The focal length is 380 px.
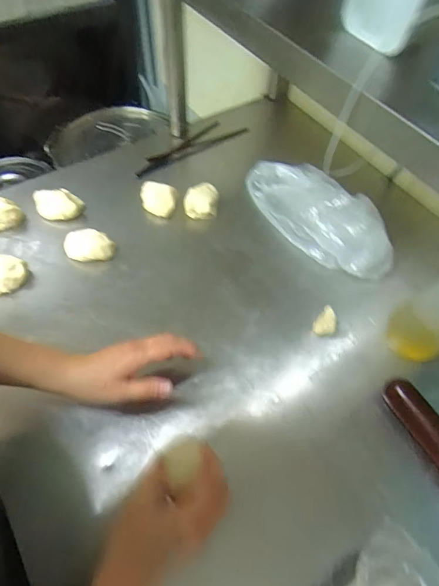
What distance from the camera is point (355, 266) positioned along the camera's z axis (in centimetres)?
58.4

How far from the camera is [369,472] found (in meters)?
0.476

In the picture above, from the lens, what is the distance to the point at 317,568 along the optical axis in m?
0.453

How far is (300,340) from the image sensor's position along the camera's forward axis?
594mm

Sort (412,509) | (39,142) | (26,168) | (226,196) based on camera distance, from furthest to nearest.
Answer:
1. (39,142)
2. (26,168)
3. (226,196)
4. (412,509)

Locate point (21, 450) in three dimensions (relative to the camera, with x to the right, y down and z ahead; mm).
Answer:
(-283, 224, 544)

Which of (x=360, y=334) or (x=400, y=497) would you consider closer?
(x=400, y=497)

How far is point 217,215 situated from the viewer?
67.7 centimetres

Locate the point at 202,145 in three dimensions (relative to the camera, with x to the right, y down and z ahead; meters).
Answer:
(-0.036, -0.309, 0.799)

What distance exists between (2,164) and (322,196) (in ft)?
4.192

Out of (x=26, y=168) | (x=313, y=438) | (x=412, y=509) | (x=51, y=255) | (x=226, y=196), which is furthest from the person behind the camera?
(x=26, y=168)

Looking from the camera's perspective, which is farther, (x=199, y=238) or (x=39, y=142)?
(x=39, y=142)

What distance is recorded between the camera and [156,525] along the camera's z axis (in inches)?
13.22

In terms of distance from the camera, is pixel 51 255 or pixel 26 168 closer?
pixel 51 255

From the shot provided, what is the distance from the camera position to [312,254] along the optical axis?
628 mm

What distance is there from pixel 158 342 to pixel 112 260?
23.4 centimetres

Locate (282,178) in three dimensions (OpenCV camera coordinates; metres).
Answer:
(0.117, -0.211, 0.705)

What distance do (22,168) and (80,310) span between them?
102.7 centimetres

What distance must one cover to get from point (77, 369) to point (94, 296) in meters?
0.217

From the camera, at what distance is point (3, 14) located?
1127mm

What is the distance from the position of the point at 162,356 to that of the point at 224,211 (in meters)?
0.342

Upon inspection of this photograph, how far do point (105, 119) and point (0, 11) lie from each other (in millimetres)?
425

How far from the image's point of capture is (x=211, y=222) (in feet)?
2.192
